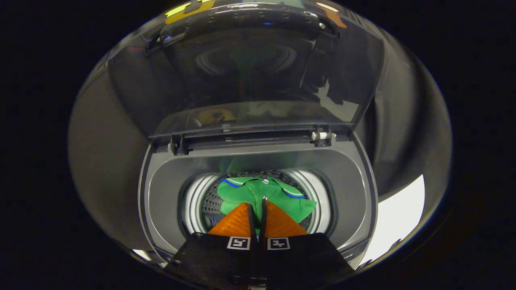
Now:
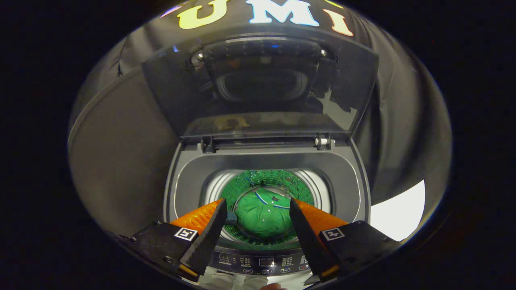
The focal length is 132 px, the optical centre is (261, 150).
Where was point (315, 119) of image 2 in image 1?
[309, 109]
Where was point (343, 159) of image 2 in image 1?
[346, 156]
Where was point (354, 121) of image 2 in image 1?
[358, 112]
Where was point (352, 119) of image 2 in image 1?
[355, 109]
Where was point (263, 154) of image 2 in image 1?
[246, 154]
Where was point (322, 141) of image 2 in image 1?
[321, 135]
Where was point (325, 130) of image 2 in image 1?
[323, 122]
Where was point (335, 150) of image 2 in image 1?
[336, 146]
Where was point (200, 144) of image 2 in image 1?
[170, 144]
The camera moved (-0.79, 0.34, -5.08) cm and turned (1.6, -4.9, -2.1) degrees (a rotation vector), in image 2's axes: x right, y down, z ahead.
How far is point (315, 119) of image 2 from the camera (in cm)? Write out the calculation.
Same point in image 1: (309, 109)
Lens distortion: too large to triangulate
Depth ≈ 21.0 cm
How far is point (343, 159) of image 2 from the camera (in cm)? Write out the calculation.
Same point in image 1: (346, 156)
Lens distortion: too large to triangulate
Depth ≈ 21.7 cm
